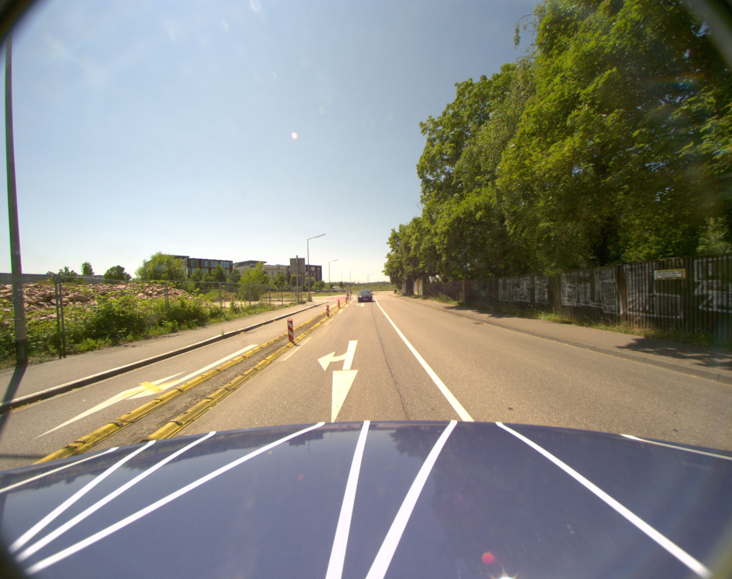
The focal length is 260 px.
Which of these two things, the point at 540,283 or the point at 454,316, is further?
the point at 454,316

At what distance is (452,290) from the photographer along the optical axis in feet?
77.0

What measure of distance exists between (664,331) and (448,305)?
14.1 metres

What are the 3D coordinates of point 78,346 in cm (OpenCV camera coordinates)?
(-787, 147, 701)

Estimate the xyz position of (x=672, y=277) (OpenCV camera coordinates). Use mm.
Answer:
(7742, -383, 6526)

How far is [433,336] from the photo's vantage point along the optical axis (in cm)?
906

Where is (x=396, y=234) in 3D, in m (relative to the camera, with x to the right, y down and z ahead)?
(5.01, -10.02, 44.39)

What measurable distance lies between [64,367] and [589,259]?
49.7 feet

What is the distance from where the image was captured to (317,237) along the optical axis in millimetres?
33963

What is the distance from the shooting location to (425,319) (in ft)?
45.3

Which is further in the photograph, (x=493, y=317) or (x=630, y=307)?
(x=493, y=317)

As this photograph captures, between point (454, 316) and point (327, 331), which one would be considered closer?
point (327, 331)

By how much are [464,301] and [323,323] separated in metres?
12.7

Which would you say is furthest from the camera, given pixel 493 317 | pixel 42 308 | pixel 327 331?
pixel 42 308

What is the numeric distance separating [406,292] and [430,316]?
35.0 metres

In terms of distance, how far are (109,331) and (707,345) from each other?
15.9 m

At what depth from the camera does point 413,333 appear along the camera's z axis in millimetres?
9542

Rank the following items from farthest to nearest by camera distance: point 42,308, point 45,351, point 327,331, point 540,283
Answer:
point 42,308 → point 540,283 → point 327,331 → point 45,351

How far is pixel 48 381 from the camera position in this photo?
504cm

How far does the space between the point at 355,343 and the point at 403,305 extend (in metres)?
15.9

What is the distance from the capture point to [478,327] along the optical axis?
34.9 feet

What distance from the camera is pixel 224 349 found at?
8067mm

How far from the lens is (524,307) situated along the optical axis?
12678 mm
